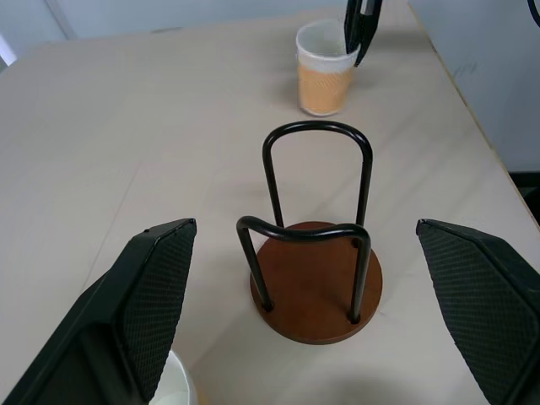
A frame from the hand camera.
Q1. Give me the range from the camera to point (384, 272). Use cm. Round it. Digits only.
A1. 26

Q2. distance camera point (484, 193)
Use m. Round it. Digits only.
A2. 0.30

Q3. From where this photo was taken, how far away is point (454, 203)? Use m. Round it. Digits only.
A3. 0.30

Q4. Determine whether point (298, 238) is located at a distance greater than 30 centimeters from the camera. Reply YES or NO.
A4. NO.

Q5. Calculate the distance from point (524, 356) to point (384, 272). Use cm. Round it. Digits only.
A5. 21

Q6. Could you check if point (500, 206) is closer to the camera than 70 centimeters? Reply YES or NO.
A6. YES.

